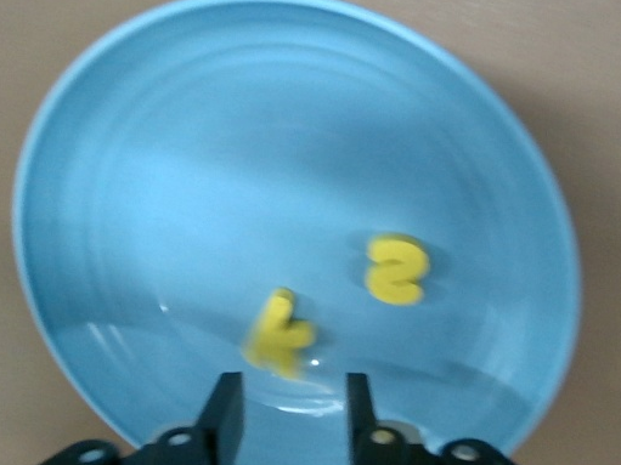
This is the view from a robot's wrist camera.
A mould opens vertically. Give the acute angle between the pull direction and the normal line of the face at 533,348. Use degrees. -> 29°.
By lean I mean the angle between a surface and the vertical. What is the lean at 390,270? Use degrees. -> 80°.
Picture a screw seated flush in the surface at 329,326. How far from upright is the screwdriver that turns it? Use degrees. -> 1°.
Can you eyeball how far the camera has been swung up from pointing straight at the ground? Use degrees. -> 24°.
